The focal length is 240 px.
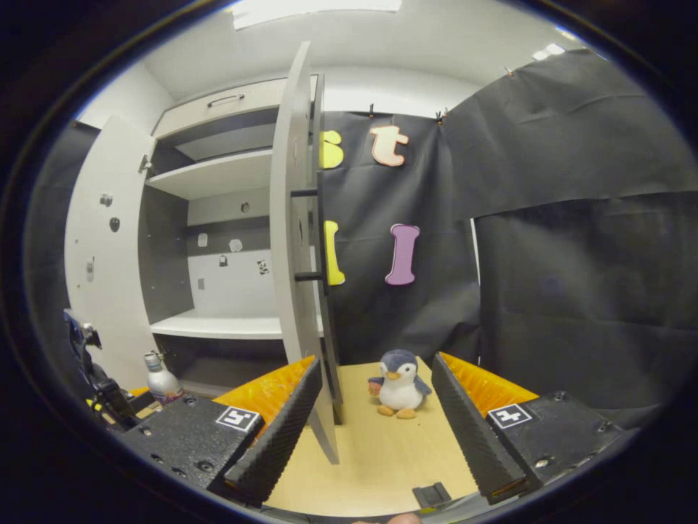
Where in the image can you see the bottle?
[161,378]

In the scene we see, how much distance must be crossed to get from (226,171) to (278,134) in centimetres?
42.7

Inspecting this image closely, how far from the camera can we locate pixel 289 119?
0.213 m

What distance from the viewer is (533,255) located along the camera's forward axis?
605mm

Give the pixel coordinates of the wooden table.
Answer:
(376,466)

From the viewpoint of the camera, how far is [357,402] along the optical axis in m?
0.699

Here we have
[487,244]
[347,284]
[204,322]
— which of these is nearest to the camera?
[204,322]

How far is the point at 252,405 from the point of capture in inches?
3.34

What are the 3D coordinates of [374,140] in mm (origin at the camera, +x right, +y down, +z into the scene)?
(121, -724, 1065)

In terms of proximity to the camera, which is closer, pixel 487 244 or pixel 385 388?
pixel 385 388

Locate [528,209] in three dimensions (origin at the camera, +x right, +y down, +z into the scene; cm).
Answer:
(61.3, -21.4, 60.5)

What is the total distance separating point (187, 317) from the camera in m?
0.591

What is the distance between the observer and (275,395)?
9.7 cm

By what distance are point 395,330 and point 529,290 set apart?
0.654 m

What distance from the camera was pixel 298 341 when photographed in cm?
22.0

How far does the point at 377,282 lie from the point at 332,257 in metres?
0.240

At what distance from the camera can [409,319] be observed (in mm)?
1070

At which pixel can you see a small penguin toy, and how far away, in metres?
(398, 385), 0.596 metres

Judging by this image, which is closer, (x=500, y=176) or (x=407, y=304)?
(x=500, y=176)

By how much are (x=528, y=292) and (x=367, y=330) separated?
729 millimetres
